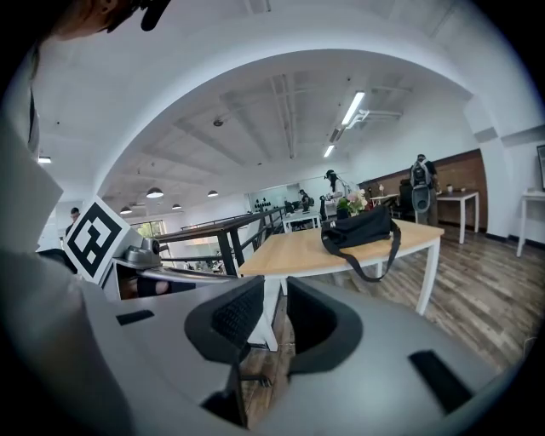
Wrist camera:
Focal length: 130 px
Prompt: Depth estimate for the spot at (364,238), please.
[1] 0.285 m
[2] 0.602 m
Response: 2

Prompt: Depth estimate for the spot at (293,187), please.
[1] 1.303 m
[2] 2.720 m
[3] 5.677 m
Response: 3

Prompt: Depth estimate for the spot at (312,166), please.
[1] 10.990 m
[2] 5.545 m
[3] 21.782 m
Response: 2

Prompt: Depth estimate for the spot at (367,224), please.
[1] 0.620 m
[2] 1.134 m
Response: 1

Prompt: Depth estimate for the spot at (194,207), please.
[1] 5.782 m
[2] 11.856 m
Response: 1

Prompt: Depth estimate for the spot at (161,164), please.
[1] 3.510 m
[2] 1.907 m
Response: 1

